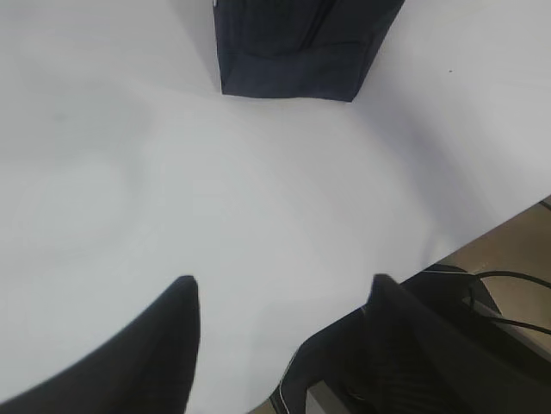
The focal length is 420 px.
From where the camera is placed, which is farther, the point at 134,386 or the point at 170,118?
the point at 170,118

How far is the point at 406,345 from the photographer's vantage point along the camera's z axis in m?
0.09

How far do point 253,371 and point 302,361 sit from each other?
0.04 metres

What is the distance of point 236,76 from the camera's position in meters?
0.34

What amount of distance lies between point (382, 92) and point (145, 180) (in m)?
0.23

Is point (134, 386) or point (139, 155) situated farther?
point (139, 155)

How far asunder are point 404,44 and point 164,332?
1.285ft

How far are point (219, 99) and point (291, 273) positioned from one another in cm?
16.6

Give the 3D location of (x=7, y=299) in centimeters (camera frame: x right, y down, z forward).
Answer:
(-20.9, 8.3, 33.4)

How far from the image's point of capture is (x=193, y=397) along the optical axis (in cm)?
33.3

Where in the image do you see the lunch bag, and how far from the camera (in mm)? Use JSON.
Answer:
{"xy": [297, 47], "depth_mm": 300}

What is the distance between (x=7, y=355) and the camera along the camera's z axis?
326 mm

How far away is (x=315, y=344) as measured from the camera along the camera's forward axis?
1.155ft

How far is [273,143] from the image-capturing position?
376 millimetres

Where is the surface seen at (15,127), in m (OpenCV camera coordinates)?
(-0.219, -0.055, 0.360)

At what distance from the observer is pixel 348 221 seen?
0.37 metres

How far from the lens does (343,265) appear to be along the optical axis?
0.36m

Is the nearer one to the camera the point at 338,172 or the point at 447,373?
the point at 447,373
